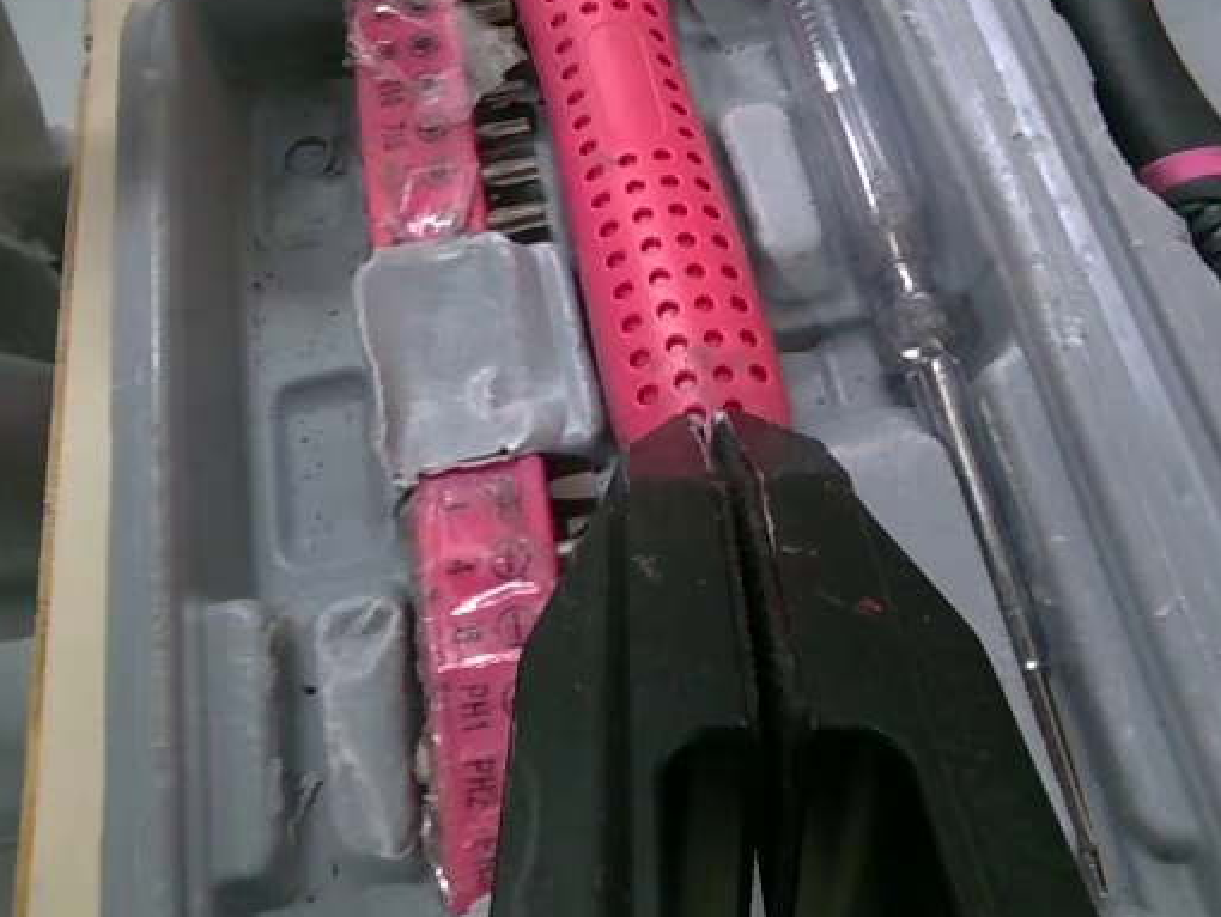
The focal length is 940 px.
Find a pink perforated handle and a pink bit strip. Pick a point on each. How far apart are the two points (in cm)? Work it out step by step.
Pink perforated handle: pixel (635, 197), depth ≈ 12.4 cm
Pink bit strip: pixel (427, 152), depth ≈ 13.0 cm
Offset in the image plane ≈ 3.0 cm
Depth offset = 13.0 − 12.4 = 0.6 cm
Straight-line distance = √(offset in the image plane² + depth offset²) = √(3.0² + 0.6²) = 3.1 cm
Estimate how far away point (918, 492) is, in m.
0.109
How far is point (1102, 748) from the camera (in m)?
0.096
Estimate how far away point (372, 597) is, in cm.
11.0
